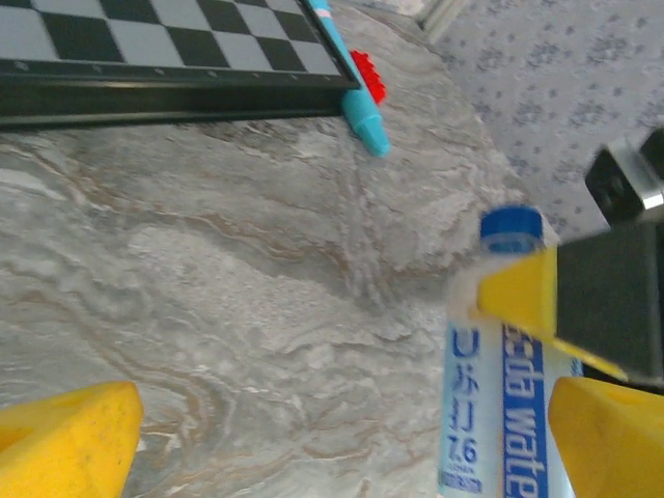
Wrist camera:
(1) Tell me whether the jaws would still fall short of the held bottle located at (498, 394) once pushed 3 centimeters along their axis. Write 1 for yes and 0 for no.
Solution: 1
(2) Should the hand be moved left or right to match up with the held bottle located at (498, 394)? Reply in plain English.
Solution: Relative to the end effector, the held bottle located at (498, 394) falls on the right.
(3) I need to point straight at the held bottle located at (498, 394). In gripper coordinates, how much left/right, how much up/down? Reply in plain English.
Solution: The alignment correction needed for the held bottle located at (498, 394) in the gripper's own frame is 6.5 centimeters right and 5.4 centimeters down.
